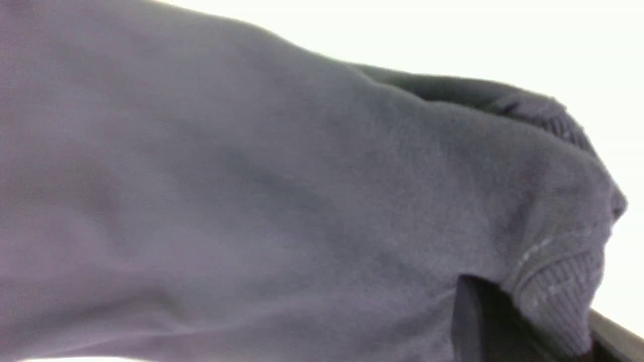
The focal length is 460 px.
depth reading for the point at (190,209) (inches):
7.3
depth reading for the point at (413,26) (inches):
8.3
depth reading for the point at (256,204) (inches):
7.1
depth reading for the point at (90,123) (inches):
7.5
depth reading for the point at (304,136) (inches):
6.7
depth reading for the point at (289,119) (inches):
6.8
